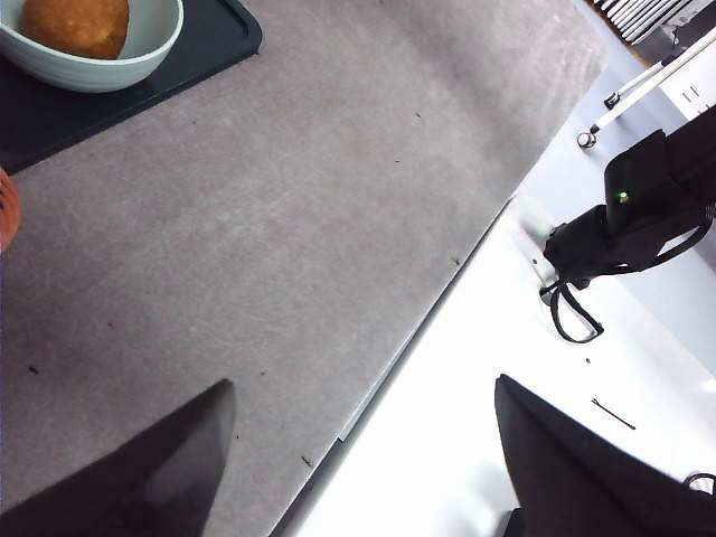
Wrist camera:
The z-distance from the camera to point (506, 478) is 38.8 centimeters.
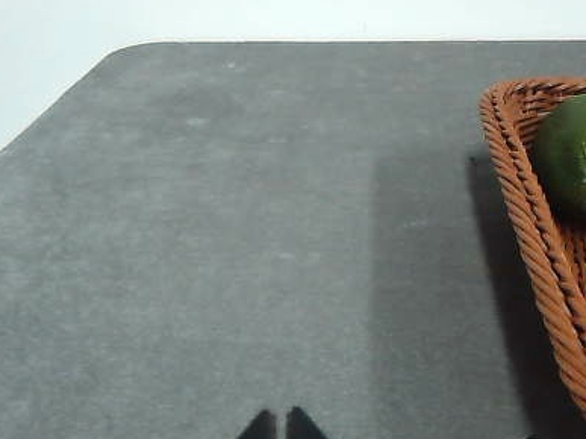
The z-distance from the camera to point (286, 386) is 28.8 centimeters.
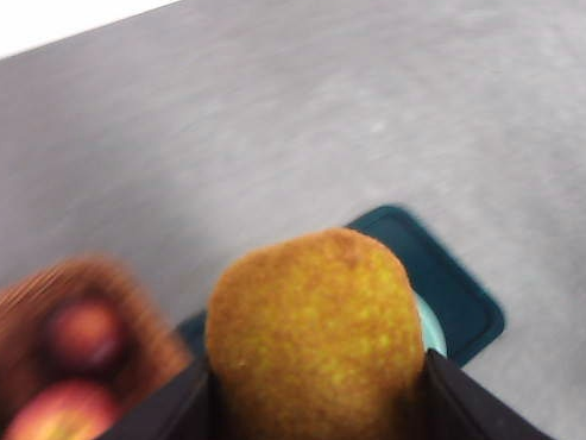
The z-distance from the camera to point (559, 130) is 62.2 centimeters.
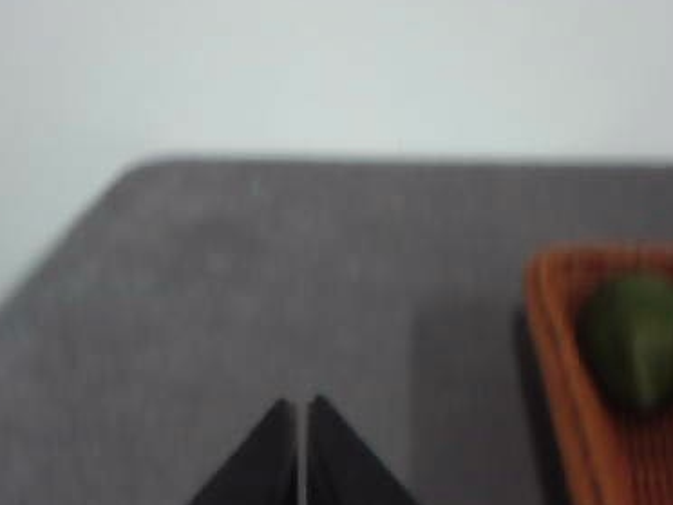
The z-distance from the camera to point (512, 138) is 73.8 centimeters.
